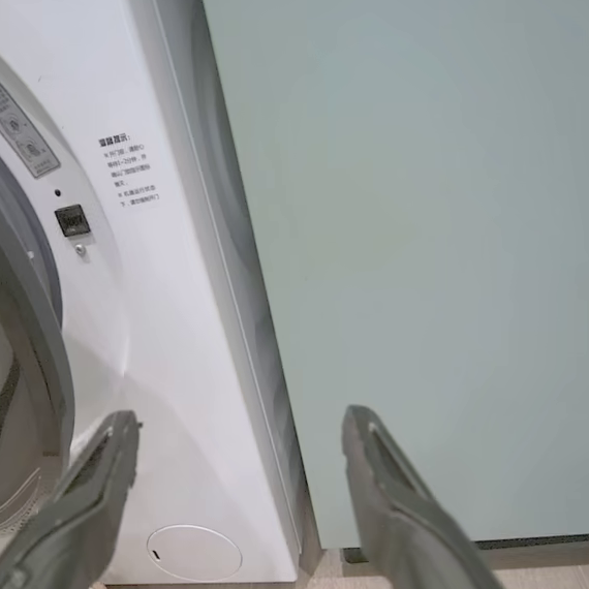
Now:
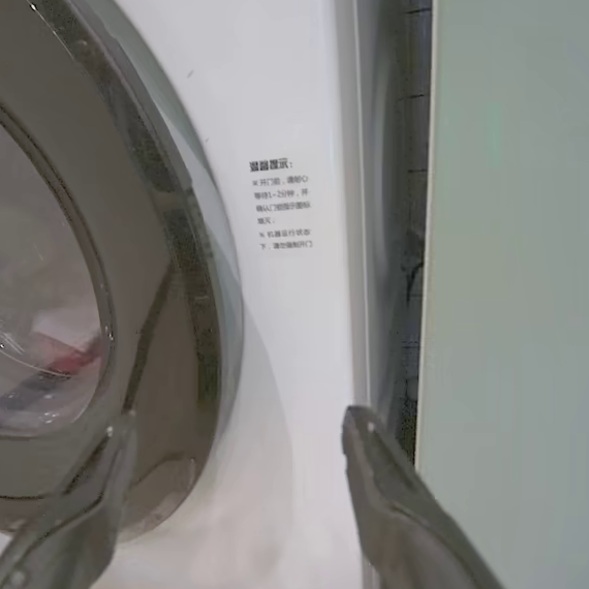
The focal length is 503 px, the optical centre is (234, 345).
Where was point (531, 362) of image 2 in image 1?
[339, 263]
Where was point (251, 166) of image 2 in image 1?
[100, 143]
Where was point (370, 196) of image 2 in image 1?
[196, 154]
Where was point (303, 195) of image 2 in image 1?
[143, 159]
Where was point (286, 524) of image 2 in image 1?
[196, 441]
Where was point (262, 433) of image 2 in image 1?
[159, 363]
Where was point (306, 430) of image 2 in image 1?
[191, 353]
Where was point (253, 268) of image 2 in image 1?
[119, 223]
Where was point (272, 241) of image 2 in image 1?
[128, 198]
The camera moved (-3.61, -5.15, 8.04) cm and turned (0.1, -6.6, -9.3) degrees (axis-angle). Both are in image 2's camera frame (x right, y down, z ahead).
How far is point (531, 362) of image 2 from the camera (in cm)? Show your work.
Same point in image 1: (339, 263)
Lens distortion: small
Corrected for the turn = (339, 263) rotated by (-0.1, 6.6, 9.3) degrees = (413, 285)
Parallax in x = 413 - 531 = -118 px
Pixels from centre = 413 - 234 = 179 px
Depth = (focal length * move right - pixels from centre * move ahead) / parallax = (503 * (-3.61) - 179 * 8.04) / (-118) = (-1815.83 - 1439.16) / (-118) = -3254.99 / (-118) = 27.6 cm
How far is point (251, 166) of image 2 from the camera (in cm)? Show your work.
Same point in image 1: (100, 143)
Lens distortion: small
Corrected for the turn = (100, 143) rotated by (-0.1, 6.6, 9.3) degrees = (194, 134)
Parallax in x = 194 - 251 = -57 px
Pixels from centre = 194 - 234 = -40 px
Depth = (focal length * move right - pixels from centre * move ahead) / parallax = (503 * (-3.61) - (-40) * 8.04) / (-57) = (-1815.83 - (-321.6)) / (-57) = -1494.23 / (-57) = 26.2 cm
